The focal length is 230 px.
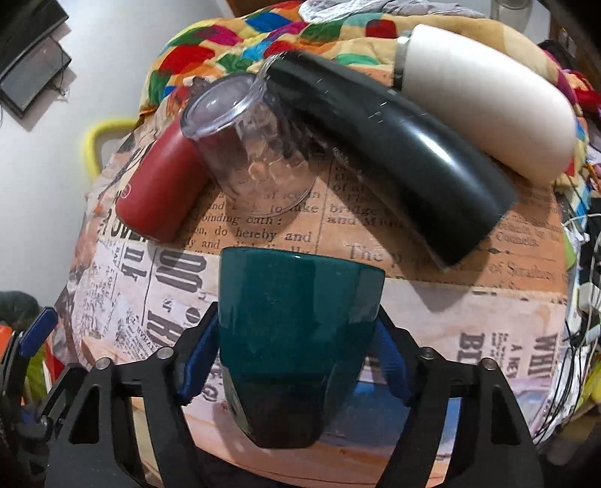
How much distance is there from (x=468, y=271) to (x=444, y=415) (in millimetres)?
102

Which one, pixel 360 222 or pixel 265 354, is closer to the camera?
pixel 265 354

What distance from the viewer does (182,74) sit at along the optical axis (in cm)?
42.3

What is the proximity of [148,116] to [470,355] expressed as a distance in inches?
37.65

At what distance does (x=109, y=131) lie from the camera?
2.906ft

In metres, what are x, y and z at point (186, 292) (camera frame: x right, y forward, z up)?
(-0.086, 0.170, -0.035)

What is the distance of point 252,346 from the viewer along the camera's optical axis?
0.076 metres

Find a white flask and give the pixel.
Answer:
[488,98]

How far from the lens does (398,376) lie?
67 millimetres

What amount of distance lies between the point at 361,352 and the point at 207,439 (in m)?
0.145

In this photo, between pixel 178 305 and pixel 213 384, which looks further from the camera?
pixel 178 305

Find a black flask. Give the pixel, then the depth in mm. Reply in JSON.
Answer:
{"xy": [394, 150], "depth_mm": 92}

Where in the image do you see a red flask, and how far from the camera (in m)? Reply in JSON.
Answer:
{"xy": [162, 188], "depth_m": 0.149}

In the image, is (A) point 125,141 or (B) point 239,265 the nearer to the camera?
(B) point 239,265

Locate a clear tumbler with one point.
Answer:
(248,146)

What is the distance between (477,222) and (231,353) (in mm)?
109

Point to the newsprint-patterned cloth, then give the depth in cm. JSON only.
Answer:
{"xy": [432, 319], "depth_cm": 11.3}

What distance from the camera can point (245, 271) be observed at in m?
0.076

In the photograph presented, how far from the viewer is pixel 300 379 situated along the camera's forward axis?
0.076m

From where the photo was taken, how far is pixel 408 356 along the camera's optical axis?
7.0 centimetres

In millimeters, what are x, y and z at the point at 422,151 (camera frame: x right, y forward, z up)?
(56, 83, 42)

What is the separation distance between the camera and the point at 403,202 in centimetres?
9.9
